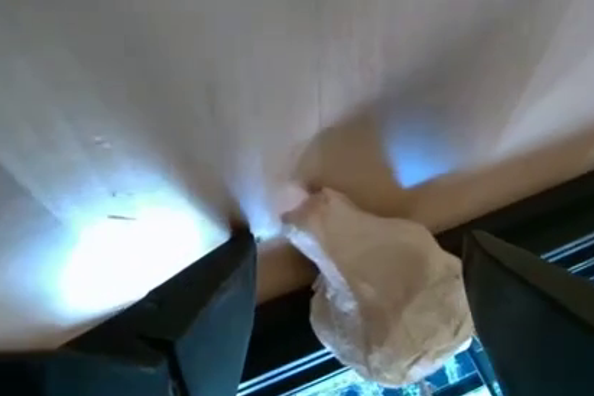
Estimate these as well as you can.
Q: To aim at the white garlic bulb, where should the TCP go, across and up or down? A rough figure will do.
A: right: 6 millimetres and down: 6 millimetres
